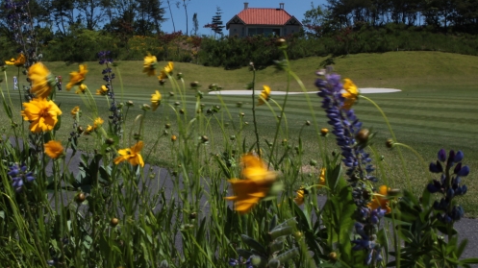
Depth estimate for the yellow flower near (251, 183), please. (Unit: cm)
54.4 cm

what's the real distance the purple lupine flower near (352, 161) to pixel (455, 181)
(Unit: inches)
4.7 in

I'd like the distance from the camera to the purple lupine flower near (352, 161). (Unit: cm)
63.3 cm

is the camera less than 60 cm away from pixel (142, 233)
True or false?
false

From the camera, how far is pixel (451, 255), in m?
0.644 m

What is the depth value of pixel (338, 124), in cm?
62.6 cm

